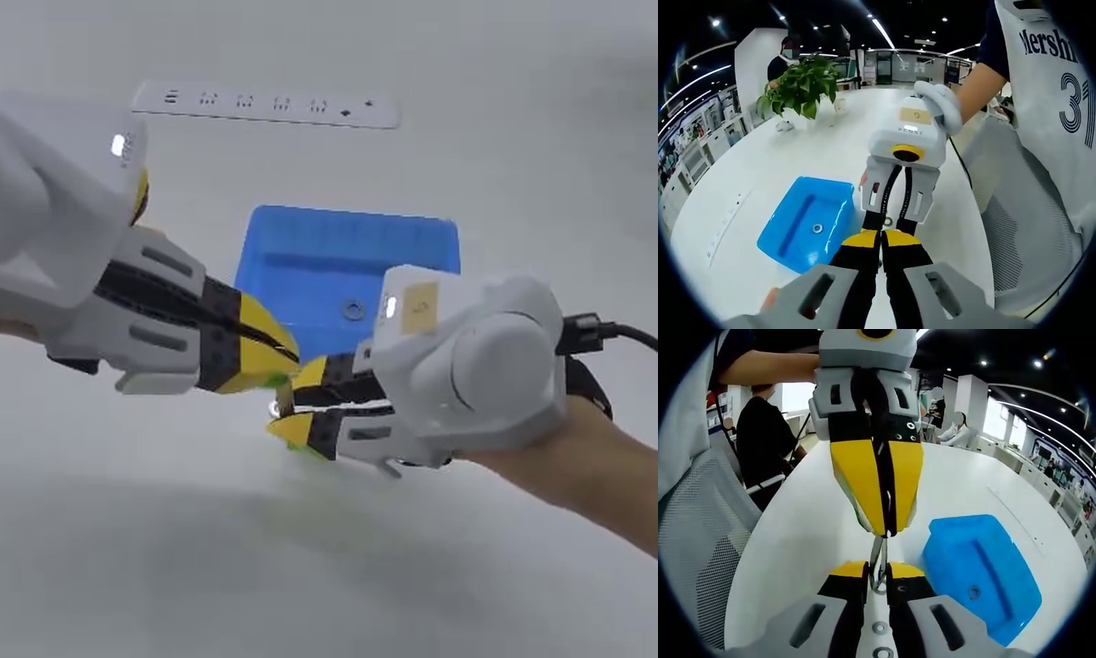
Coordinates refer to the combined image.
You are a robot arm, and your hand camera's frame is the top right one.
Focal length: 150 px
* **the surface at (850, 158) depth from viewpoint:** 396 mm.
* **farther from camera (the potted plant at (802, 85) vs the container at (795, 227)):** The potted plant.
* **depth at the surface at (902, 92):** 1332 mm.
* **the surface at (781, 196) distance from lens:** 277 mm.
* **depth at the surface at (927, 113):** 108 mm.
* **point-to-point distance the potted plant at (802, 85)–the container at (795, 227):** 445 mm.
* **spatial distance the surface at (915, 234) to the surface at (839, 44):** 2004 mm.
